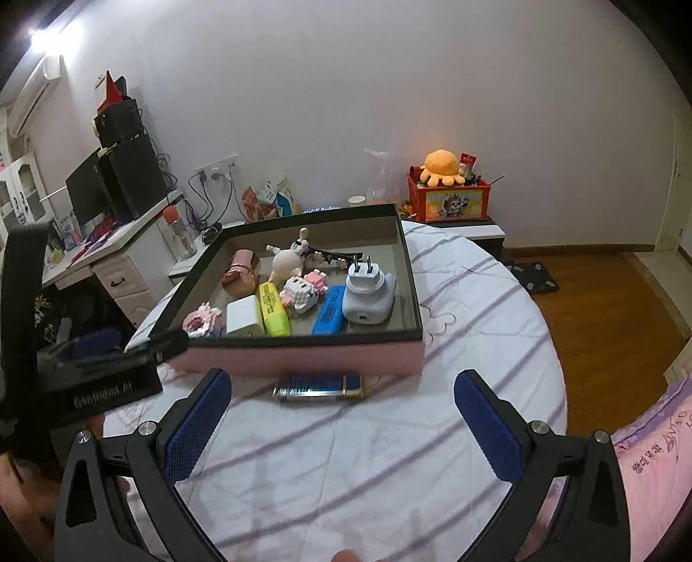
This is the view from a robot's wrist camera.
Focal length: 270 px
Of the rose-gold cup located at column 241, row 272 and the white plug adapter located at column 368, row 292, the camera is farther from the rose-gold cup.
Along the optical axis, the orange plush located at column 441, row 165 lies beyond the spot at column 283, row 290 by 0.581 m.
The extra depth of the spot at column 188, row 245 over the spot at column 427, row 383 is 0.882 m.
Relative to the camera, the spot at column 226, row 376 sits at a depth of 0.106 m.
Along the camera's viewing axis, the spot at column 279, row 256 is 0.337 m out.
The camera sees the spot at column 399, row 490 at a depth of 0.151 m.
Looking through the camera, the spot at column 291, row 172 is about 1.138 m away.
